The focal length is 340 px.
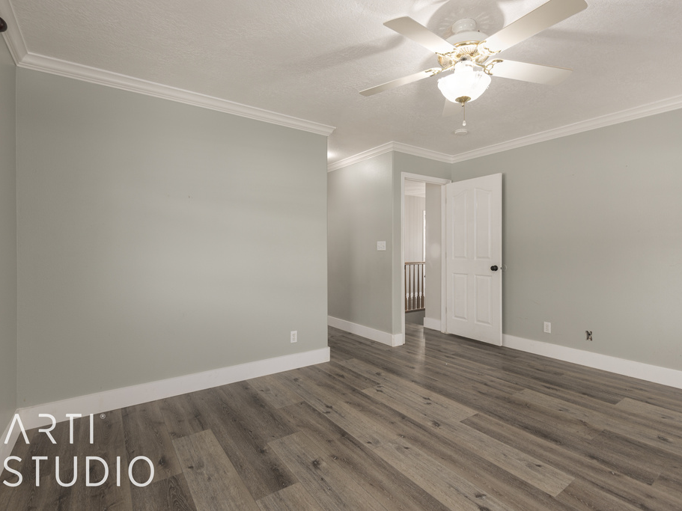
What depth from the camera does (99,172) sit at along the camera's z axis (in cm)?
268

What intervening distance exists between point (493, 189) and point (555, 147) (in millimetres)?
790

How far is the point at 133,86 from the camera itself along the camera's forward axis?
2.78 m

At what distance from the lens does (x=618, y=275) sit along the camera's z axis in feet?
10.8

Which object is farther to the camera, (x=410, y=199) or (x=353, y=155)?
(x=410, y=199)

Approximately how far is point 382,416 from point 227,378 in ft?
4.90

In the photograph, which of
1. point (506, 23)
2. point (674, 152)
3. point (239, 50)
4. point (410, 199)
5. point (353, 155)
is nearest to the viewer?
point (506, 23)

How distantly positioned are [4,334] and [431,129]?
3.90m

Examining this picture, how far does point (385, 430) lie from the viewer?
2.33 metres

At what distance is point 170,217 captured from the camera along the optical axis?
294cm

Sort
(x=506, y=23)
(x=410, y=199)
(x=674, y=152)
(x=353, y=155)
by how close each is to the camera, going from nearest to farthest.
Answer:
(x=506, y=23)
(x=674, y=152)
(x=353, y=155)
(x=410, y=199)

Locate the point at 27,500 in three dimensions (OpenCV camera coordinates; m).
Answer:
(-1.54, 1.21, 1.75)

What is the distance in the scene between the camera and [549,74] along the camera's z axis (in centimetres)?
183

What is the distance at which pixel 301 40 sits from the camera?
2.20 meters

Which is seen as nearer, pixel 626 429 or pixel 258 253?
pixel 626 429

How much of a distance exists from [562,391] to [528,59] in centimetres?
269

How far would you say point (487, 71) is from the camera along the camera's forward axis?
6.19 ft

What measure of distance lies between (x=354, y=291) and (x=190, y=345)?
2.48 metres

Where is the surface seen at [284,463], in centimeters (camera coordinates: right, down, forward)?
(-32, 120, 199)

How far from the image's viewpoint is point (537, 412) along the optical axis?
8.29 feet

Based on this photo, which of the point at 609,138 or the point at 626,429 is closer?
the point at 626,429

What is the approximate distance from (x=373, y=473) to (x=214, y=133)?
2944 millimetres

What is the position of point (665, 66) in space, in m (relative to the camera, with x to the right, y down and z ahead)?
(2.36, -1.37, 2.38)
